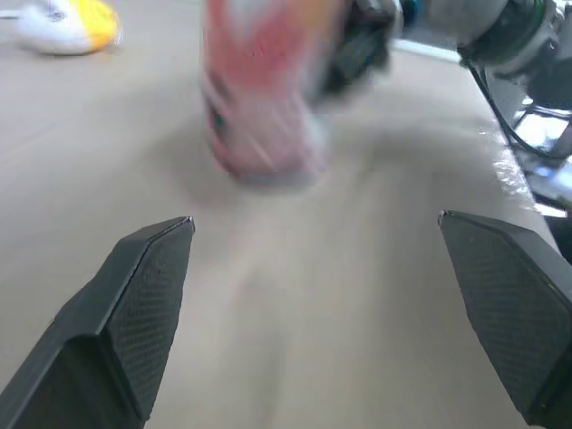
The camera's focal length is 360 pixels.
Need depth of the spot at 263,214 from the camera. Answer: approx. 22.2 centimetres
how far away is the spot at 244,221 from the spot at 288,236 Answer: approx. 2.9 centimetres
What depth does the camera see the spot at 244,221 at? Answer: approx. 21.5 centimetres
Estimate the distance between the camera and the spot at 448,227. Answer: approx. 10.0 centimetres
